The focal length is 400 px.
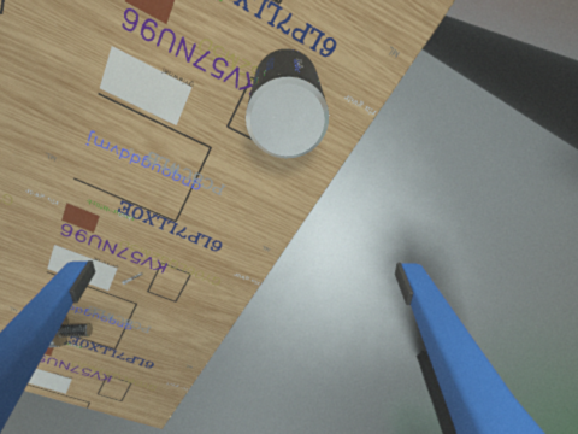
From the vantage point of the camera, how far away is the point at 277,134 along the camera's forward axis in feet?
1.049

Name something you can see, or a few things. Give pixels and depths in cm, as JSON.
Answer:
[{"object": "bolt", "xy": [70, 332], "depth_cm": 57.0}, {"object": "can", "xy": [287, 105], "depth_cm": 30.7}]

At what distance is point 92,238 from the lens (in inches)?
20.48

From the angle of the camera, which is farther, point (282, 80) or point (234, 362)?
point (234, 362)

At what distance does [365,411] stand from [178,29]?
2.047m

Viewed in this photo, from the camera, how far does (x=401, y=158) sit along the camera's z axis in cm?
126.7

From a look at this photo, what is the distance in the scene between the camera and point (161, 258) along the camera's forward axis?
54.0cm

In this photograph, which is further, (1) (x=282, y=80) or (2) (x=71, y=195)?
(2) (x=71, y=195)

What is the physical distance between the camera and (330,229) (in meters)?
1.409

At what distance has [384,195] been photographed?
1339 millimetres

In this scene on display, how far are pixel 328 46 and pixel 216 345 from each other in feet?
1.539

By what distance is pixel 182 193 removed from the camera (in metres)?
0.486

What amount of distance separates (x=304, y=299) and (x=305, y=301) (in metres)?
0.014

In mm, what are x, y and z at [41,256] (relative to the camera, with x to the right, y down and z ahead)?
(-335, 53, 535)

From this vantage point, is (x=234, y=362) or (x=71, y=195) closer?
(x=71, y=195)

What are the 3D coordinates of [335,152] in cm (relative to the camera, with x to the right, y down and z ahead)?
(5.3, -7.4, 46.1)

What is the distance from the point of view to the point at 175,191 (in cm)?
48.4

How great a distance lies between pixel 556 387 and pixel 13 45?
2.369 m
